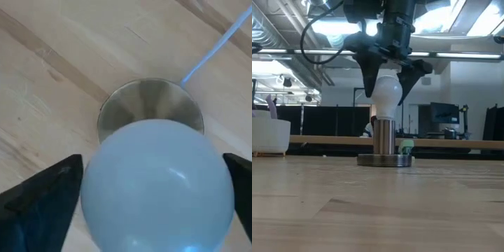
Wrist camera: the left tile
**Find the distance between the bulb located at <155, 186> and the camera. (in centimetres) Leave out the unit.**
8.4

